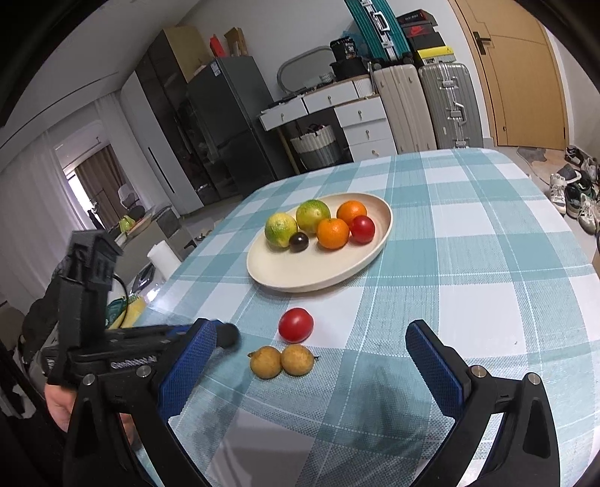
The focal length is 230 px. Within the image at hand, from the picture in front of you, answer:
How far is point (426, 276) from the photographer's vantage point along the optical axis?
0.657 feet

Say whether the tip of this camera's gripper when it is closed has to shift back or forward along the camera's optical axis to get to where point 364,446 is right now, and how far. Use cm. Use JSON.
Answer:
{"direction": "back", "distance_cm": 2.0}

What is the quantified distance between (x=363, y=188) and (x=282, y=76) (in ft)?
6.410

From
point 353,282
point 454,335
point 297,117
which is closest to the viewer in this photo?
point 454,335

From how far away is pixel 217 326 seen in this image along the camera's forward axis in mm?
196

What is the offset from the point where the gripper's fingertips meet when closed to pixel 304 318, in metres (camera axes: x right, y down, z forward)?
(-0.006, 0.013, 0.062)

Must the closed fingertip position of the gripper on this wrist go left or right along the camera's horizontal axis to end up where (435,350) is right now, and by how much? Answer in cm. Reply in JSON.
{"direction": "right", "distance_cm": 5.0}

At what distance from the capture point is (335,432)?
0.124 m

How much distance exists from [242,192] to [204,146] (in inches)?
27.30

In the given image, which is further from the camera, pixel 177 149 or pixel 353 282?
pixel 177 149

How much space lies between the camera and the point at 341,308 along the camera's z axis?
0.212 m

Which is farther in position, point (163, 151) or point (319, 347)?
point (163, 151)

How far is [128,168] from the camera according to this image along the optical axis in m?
2.227

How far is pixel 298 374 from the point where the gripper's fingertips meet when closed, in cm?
6.7

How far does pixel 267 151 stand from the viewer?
180.1 cm

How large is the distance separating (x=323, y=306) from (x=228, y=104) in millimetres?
2009

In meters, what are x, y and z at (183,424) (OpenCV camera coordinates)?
(-0.124, 0.161, 0.156)

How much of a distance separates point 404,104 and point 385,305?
1493 millimetres

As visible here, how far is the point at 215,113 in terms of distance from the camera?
5.352 ft

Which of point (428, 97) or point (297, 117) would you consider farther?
point (297, 117)

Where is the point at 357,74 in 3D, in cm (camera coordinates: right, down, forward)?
(31.3, -124.2, 115.5)

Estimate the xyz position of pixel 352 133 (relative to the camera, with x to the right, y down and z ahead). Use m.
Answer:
(0.296, -0.891, 1.444)

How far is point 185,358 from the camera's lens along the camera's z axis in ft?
0.249

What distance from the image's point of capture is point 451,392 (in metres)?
0.061

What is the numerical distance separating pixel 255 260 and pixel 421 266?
0.208 m

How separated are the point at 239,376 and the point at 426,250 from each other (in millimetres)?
229

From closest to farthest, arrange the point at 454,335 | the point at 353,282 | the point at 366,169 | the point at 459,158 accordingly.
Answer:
the point at 454,335 → the point at 353,282 → the point at 459,158 → the point at 366,169
